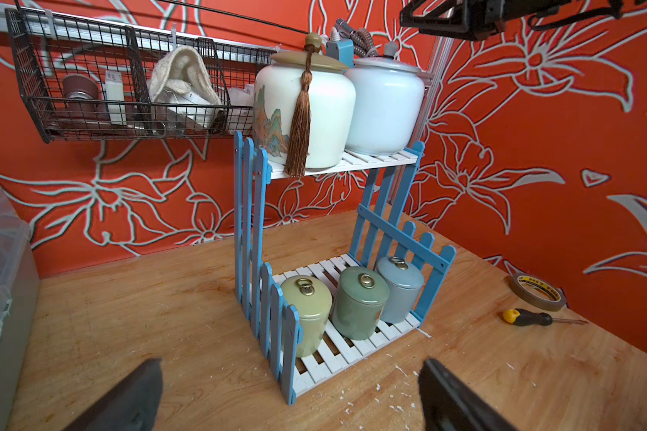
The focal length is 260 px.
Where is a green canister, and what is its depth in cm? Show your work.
Position in the image: (361, 297)
Edges: (352, 339), (368, 269)
Apparent size = sqrt((368 - 352)^2 + (339 - 269)^2) = 72 px
Physical size: about 11.1 cm
Depth = focal length * physical size / apparent size = 260 * 11.1 / 72 = 40.1 cm
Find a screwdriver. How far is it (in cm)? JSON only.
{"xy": [518, 316], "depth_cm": 51.4}
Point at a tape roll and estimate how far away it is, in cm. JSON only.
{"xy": [551, 305], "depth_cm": 56.8}
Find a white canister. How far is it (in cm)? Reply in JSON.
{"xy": [389, 87], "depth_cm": 33.5}
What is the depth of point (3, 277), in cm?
33.1
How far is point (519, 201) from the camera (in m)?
0.69
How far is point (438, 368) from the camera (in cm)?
10.2
